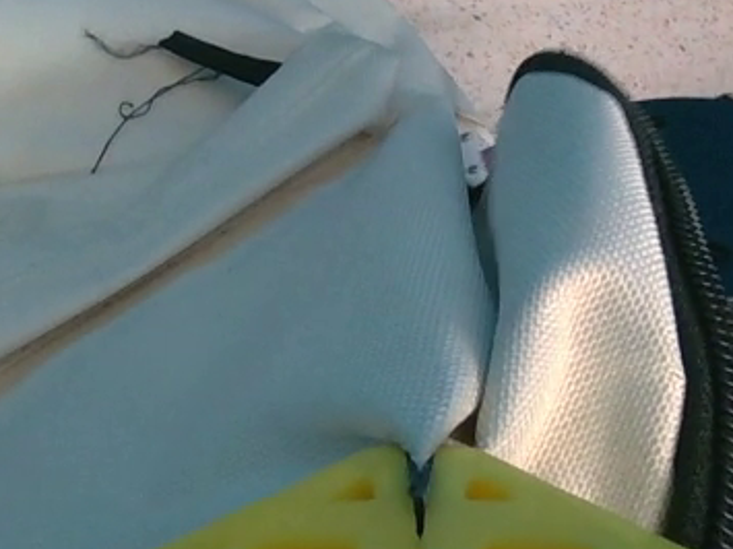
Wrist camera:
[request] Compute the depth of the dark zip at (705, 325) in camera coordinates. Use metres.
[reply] About 0.101 metres.
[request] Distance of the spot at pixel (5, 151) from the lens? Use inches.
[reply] The spot at pixel (5, 151) sits about 12.7 inches away.
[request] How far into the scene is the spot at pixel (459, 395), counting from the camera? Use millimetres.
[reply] Depth: 98 millimetres.
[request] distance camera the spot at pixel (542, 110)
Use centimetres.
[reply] That's 12.0 centimetres.
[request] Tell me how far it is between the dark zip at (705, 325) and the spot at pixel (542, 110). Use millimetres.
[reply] I'd say 40 millimetres.
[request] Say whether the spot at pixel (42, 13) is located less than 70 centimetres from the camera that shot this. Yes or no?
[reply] yes
